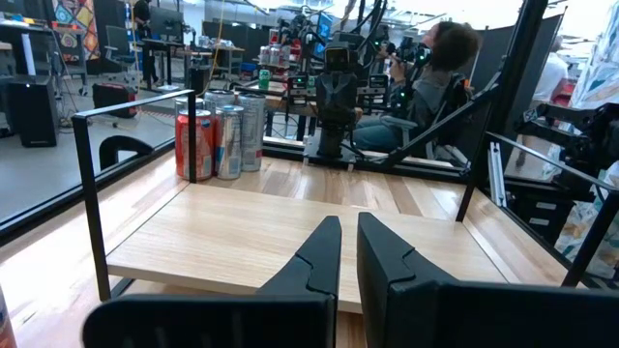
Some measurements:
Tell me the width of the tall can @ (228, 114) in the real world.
0.046 m
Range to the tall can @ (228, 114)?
0.563 m
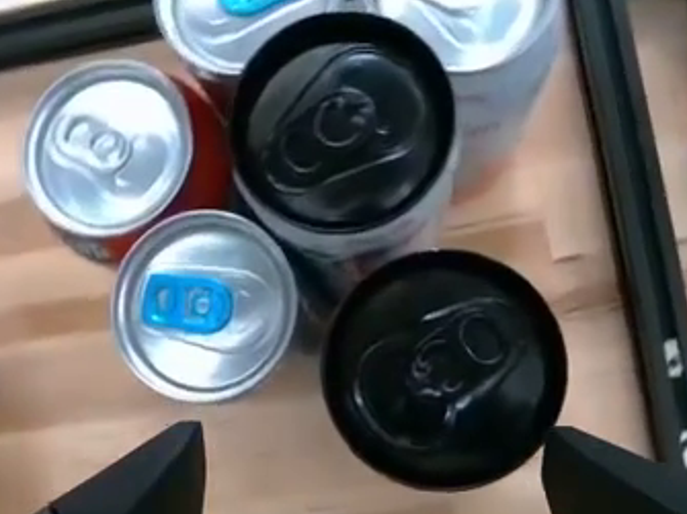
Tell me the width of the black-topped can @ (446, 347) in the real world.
0.055 m
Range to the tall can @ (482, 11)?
0.193 m
